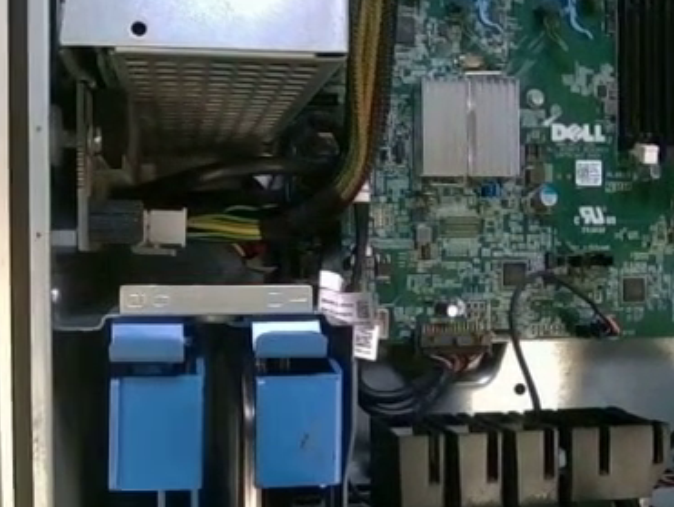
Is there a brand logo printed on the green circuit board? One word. Yes
What's the depth of the point at (427, 473) in this frame (m)? Number only. 0.237
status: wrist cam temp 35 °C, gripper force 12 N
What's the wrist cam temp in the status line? 35 °C
How much distance separates the camera from the point at (218, 407) (m)? Number only. 0.174
I want to know how far the point at (431, 429) is from the camera. In m, please. Number only. 0.246
what depth is the point at (522, 484) at
In m, please. Number only. 0.244
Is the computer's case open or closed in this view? The case is open, with its internals exposed.
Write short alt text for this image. Top-down view inside a Dell computer, showing a green motherboard, cable bundles and two blue plastic drive carriers.
